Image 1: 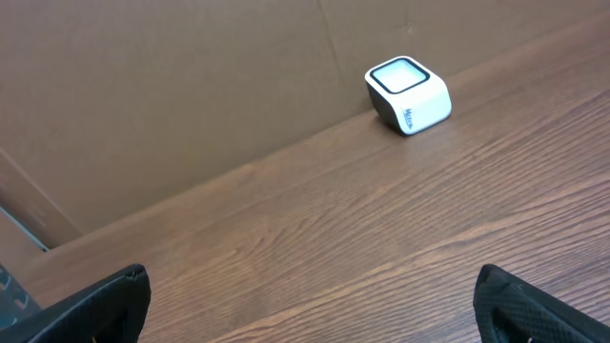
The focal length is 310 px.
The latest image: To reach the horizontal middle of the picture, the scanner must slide left.
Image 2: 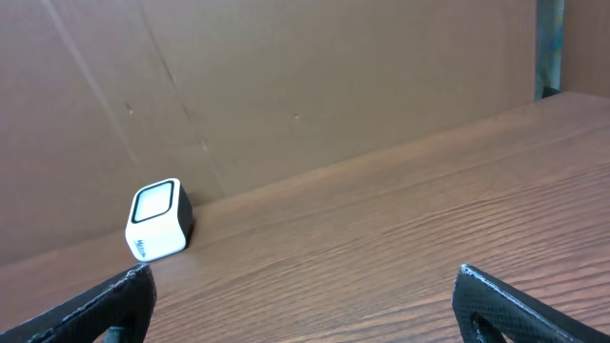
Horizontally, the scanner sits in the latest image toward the left.
